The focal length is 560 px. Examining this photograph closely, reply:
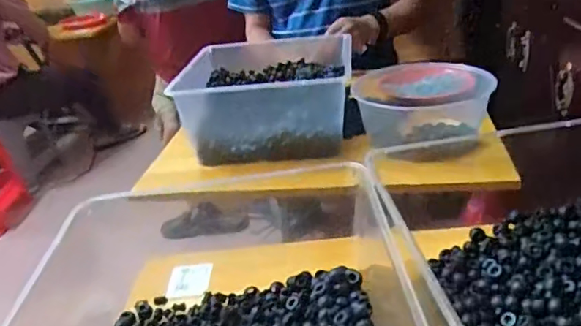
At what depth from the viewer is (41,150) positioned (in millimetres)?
2471

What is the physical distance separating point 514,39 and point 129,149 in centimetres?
175.2

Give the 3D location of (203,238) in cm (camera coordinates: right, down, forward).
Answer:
(-27.8, 24.1, 177.1)

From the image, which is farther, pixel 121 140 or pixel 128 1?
pixel 121 140

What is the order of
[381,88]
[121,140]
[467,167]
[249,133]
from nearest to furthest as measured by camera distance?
1. [467,167]
2. [249,133]
3. [381,88]
4. [121,140]

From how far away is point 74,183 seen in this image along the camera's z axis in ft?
7.379

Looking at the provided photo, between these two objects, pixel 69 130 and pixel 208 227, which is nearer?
pixel 208 227

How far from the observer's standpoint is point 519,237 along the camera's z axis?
0.597m

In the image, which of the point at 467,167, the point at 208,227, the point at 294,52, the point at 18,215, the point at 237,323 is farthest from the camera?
the point at 18,215

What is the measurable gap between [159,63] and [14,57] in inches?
31.99

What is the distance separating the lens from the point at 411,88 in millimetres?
1142

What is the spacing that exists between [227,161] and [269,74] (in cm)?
26.1

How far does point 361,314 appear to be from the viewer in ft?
1.662

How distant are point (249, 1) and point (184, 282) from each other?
3.542 ft

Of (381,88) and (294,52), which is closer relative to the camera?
(381,88)

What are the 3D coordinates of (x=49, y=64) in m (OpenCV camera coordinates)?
(-1.157, -0.472, 2.672)

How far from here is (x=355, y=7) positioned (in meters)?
1.442

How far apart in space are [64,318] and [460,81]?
4.241ft

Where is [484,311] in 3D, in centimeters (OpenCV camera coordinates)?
(18.2, 14.0, 52.4)

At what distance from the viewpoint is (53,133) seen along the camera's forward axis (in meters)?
2.683

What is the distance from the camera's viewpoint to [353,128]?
968mm

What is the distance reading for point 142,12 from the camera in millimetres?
1951

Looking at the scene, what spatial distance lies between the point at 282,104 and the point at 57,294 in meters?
1.018
